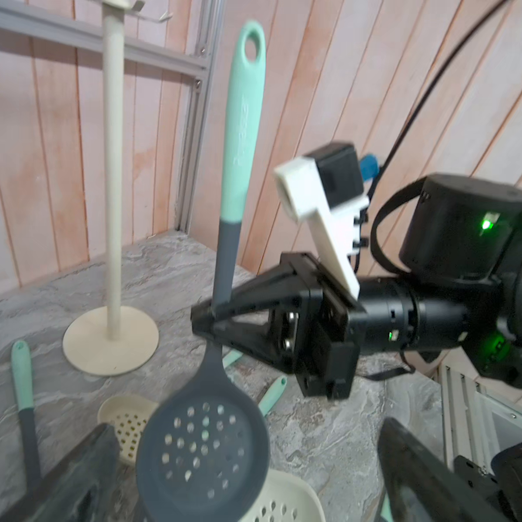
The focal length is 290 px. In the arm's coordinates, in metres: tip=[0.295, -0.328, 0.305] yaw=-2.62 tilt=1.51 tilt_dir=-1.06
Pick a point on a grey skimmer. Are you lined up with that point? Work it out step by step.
Grey skimmer: at (202, 447)
Going straight down, the gripper lands: below the image
Error right in the image ≈ -0.005 m
Error up in the image ≈ 0.071 m
Image right, in the arm's axes = (cos(yaw), sin(yaw)) = (cos(-2.62), sin(-2.62)) = (-0.867, -0.498)
Image up, in the arm's axes = (-sin(yaw), cos(yaw)) = (0.498, -0.867)
Move = error right · image right + error up · image up = -0.005 · (-0.867, -0.498) + 0.071 · (0.498, -0.867) = (0.040, -0.059) m
Target = tip + move = (0.295, -0.328) + (0.040, -0.059) = (0.335, -0.387) m
Distance to move = √(0.040² + (-0.059)²) = 0.071 m
Lined up (within 0.02 m)? 0.071 ≥ 0.02, so no
